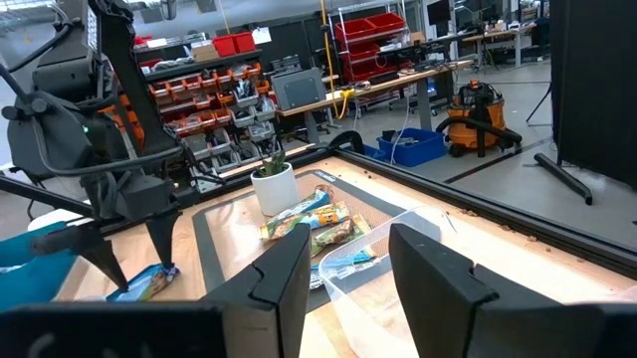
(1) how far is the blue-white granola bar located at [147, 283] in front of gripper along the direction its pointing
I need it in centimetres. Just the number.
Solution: 23.9
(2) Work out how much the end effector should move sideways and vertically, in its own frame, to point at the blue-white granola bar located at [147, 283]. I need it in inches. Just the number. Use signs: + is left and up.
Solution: [+9.0, -8.2]
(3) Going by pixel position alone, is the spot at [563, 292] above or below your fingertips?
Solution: below
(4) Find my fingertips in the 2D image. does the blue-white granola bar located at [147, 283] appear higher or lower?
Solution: lower
